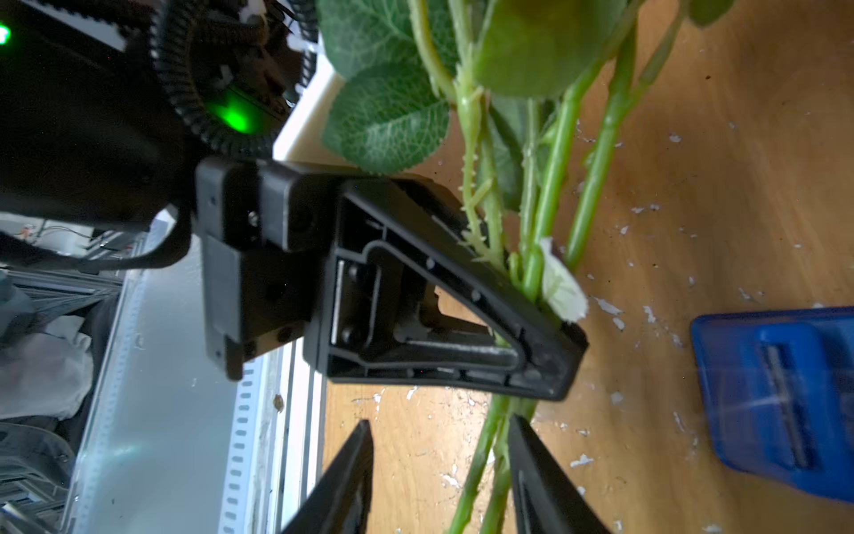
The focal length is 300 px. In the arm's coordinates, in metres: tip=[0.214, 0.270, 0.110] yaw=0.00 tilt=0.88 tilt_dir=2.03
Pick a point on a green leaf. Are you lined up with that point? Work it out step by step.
Green leaf: at (387, 123)
Going straight down, the gripper lands at: (514, 402)
Offset right in the picture ≈ 0.002 m
Offset up in the picture ≈ 0.086 m
Picture right, in the arm's axes = (cos(yaw), sin(yaw)) = (cos(0.00), sin(0.00)) = (1.000, 0.000)
Picture up, in the arm's axes = (-sin(yaw), cos(yaw)) = (0.000, 1.000)
Move = offset right × picture right + offset up × picture up = 0.002 × (1.000, 0.000) + 0.086 × (0.000, 1.000) = (0.002, 0.086) m
Target = tip + move = (0.214, 0.270) + (0.002, 0.086) = (0.216, 0.356) m
Length of the move = √(0.002² + 0.086²) = 0.086 m
Lined up (within 0.02 m)? 0.086 ≥ 0.02, so no
